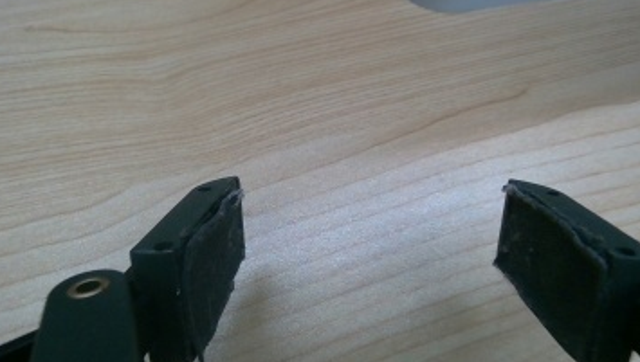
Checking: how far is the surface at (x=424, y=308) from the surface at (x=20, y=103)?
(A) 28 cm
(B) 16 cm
B
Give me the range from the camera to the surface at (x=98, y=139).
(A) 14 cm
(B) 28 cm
A
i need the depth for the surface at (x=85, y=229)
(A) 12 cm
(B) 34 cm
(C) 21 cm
A
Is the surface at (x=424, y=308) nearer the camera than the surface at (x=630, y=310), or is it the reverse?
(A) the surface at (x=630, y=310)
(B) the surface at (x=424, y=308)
A
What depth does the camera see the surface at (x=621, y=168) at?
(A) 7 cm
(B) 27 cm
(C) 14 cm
C
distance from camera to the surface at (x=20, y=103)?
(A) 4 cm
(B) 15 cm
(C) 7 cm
B
